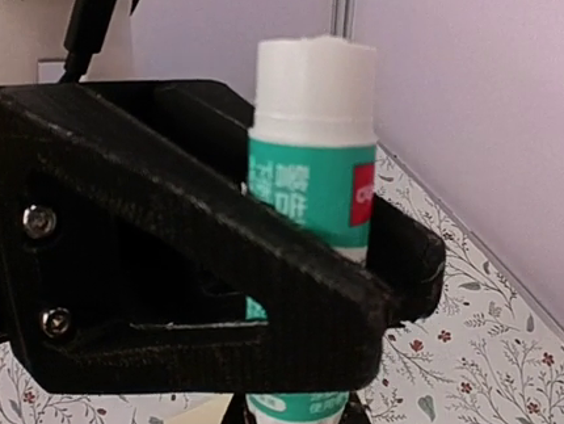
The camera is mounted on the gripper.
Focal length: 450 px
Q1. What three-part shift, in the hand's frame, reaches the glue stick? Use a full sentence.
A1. Your fingertips get to the glue stick if you move the hand 0.1 inches to the right, 2.6 inches up and 0.3 inches back.

